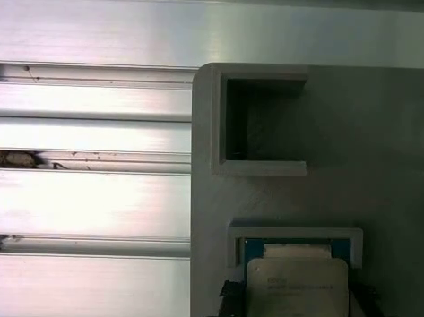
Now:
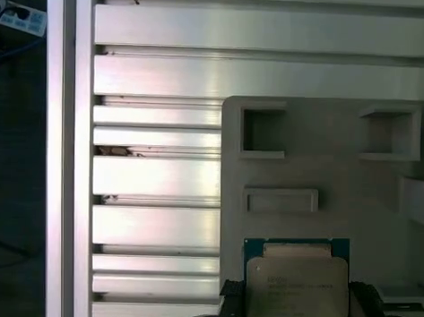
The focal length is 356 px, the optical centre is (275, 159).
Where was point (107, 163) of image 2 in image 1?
[0, 180]
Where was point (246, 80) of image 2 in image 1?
[234, 37]
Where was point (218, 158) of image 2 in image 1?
[187, 172]
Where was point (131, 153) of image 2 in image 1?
[43, 163]
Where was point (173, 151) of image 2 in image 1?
[112, 160]
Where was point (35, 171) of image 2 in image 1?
hidden
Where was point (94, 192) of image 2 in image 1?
out of view
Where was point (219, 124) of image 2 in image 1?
[188, 114]
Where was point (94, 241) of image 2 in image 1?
out of view
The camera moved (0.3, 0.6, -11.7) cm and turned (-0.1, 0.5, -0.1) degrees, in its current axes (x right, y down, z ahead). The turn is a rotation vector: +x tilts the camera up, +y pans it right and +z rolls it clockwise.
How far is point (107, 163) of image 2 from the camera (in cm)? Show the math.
Same point in image 1: (0, 180)
Lens distortion: too large to triangulate
Depth by eye ≈ 28.1 cm
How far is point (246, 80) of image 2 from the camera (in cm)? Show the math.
Same point in image 1: (234, 37)
Lens distortion: small
Without the rotation = (234, 37) rotated by (0.1, -0.5, 0.1) degrees = (231, 36)
Parallax in y = 36 - 80 = -44 px
Pixels from centre = 36 - 159 = -123 px
Depth = (focal length · move down - pixels from centre · move ahead) / parallax = (356 · 0.6 - (-123) · (-11.7)) / (-44) = (213.6 - 1439.1) / (-44) = -1225.5 / (-44) = 27.9 cm
